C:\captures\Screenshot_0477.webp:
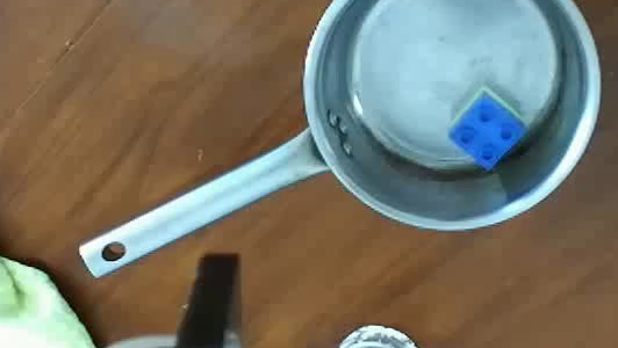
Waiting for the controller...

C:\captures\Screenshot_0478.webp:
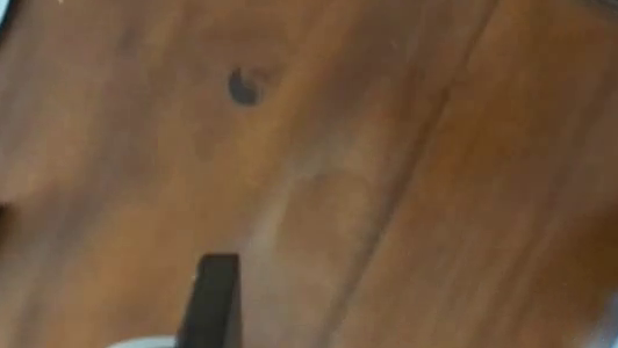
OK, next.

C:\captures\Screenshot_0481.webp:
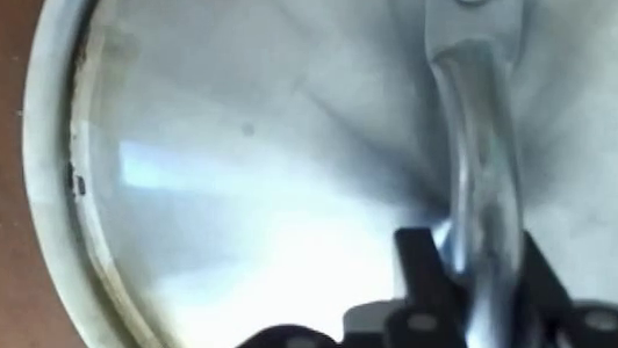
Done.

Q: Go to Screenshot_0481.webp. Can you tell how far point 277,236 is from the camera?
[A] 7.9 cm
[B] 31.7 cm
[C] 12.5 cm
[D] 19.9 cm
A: [D] 19.9 cm
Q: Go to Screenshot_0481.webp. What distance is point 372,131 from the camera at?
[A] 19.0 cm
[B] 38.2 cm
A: [A] 19.0 cm
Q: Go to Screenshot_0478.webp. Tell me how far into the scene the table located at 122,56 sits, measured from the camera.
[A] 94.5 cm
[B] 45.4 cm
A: [B] 45.4 cm
